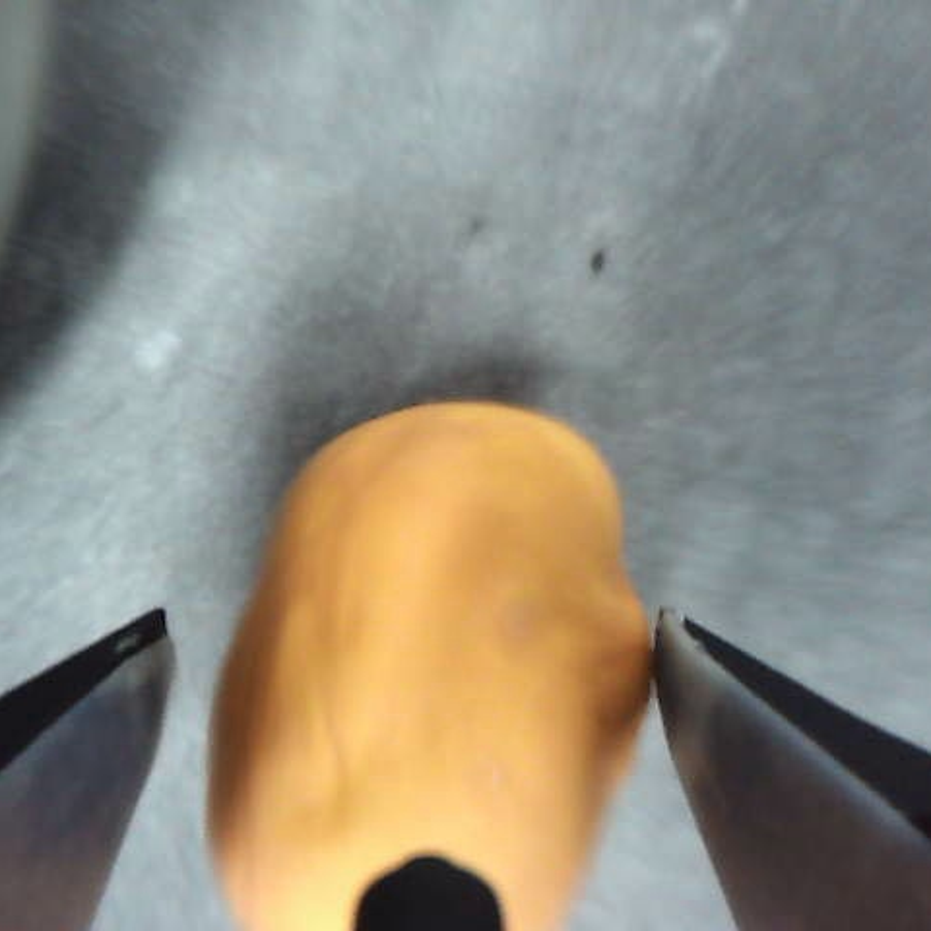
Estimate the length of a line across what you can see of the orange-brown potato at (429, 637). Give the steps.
True size ≈ 6.4 cm
Edge pixels: (429, 406), (429, 852)
Size in the image = 852 − 406 = 446 px
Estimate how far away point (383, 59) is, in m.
0.172
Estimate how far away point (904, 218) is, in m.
0.169
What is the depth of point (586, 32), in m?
0.171
